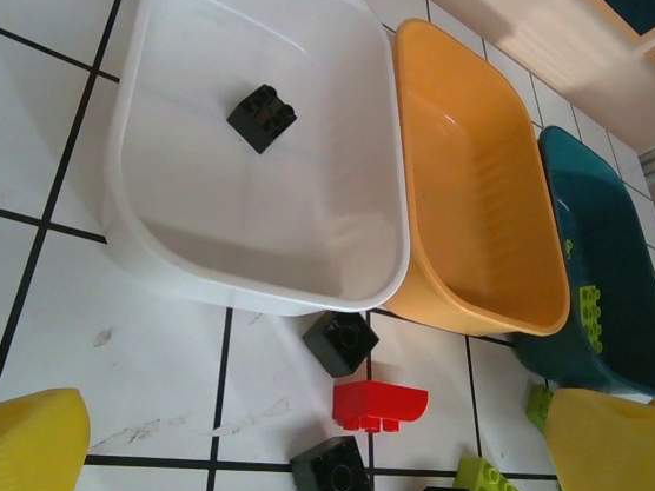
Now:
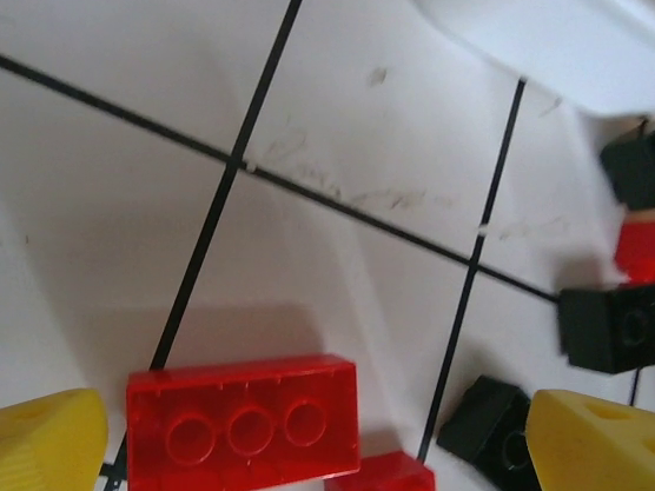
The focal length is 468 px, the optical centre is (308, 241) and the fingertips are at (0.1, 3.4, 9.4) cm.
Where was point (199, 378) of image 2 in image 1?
out of view
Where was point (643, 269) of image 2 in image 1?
[351, 422]
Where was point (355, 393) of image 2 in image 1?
out of view
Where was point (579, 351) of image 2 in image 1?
out of view
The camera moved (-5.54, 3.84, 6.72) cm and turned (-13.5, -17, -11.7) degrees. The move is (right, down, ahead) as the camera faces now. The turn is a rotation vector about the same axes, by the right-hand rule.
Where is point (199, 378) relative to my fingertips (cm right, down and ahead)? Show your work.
In image 1: out of view, so can't triangulate
Depth ~ 12.6 cm
Right of the camera = (x - centre x) * depth / focal length = (199 - 308) * 12.6 / 468 = -2.9 cm
Down from the camera = (y - centre y) * depth / focal length = (378 - 241) * 12.6 / 468 = 3.7 cm
Offset = (right, down, depth) - fingertips = (-2.9, 3.7, 12.6) - (0.1, 3.4, 9.4) = (-3.0, 0.3, 3.2) cm
If I closed now, would that point be between the fingertips? no
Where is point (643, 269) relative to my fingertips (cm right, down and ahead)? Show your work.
In image 1: (351, 422)
Lens distortion: small
With the camera's turn undone = (351, 422) rotated by (13.5, 17, 11.7) degrees = (464, 330)
Disparity in x = 464 - 643 = -179 px
Pixels from centre = 464 - 308 = 156 px
Depth = (focal length * move right - pixels from centre * move ahead) / disparity = (468 * (-5.54) - 156 * 6.72) / (-179) = (-2592.72 - 1048.32) / (-179) = -3641.04 / (-179) = 20.3 cm
Right of the camera ~ 14.7 cm
Down from the camera ~ 1.2 cm
Offset = (right, down, depth) - fingertips = (14.7, 1.2, 20.3) - (0.1, 3.4, 9.4) = (14.6, -2.2, 10.9) cm
If I closed now, would that point be between the fingertips? no
